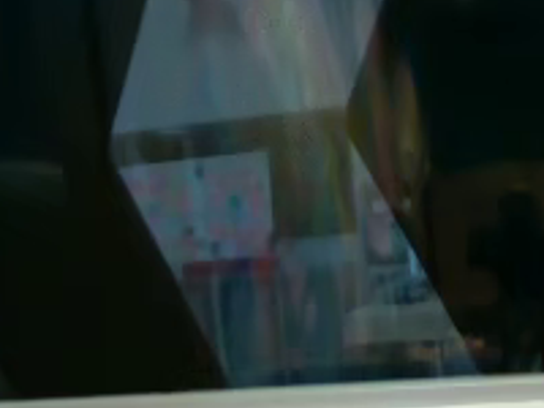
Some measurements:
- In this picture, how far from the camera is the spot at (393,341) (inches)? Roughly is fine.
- 28 inches
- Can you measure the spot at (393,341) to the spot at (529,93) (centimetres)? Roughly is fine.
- 22 centimetres
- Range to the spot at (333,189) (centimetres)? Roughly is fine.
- 71 centimetres
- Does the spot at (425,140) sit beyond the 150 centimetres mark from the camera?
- No
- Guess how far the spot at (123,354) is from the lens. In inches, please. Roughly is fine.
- 30 inches
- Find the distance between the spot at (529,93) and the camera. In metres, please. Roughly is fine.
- 0.67 metres
